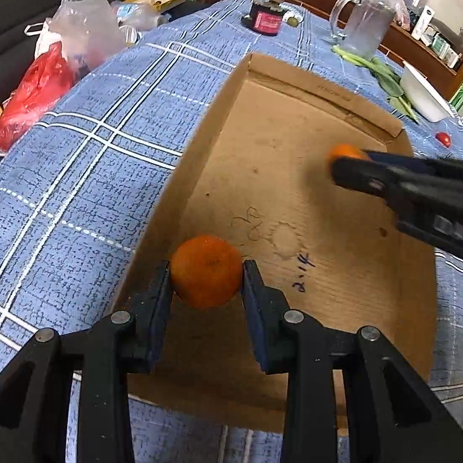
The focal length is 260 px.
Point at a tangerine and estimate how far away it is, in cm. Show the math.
Location: (207, 274)
Opposite edges: (170, 271), (242, 271)
Size in pixels = 242 - 170 = 72 px
Actual size ≈ 3.1 cm
Distance from the camera = focal length · actual size / size in pixels = 260 · 3.1 / 72 = 11.2 cm
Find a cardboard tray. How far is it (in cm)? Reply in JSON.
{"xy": [251, 181], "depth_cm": 19.2}
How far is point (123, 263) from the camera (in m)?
0.144
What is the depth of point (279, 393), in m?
0.117
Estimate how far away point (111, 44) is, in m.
0.597
